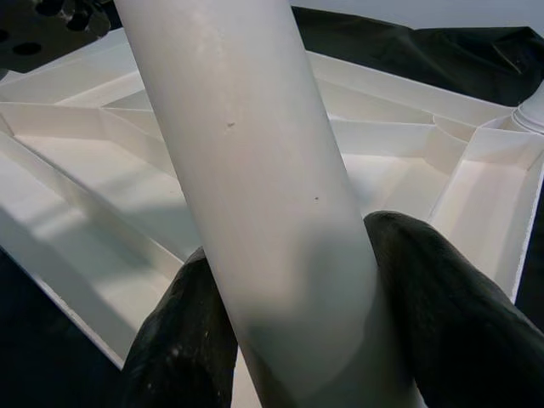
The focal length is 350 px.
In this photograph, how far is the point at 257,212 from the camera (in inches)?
2.49

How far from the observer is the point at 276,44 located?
0.215 ft

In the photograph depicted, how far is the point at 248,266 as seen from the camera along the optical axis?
0.06 m

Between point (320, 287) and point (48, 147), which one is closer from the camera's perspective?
point (320, 287)

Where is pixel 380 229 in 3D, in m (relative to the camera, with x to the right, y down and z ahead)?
(0.025, 0.007, 0.079)

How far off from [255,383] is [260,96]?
0.192 ft

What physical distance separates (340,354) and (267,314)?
15mm

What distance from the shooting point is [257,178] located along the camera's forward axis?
0.207 ft

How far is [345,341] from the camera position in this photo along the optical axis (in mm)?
64

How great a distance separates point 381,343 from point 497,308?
0.02m

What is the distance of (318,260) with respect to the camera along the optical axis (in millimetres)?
64

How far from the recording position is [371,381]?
0.07 m

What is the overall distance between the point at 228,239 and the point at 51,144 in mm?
256

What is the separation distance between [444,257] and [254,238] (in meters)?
0.04

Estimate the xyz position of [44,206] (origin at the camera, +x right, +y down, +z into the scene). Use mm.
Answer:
(-143, 4, 216)

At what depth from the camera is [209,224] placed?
6.7 centimetres

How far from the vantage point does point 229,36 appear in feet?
0.20

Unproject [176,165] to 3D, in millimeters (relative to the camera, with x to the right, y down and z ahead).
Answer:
(-20, -7, 70)

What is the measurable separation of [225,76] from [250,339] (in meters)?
0.05

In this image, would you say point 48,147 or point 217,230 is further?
point 48,147
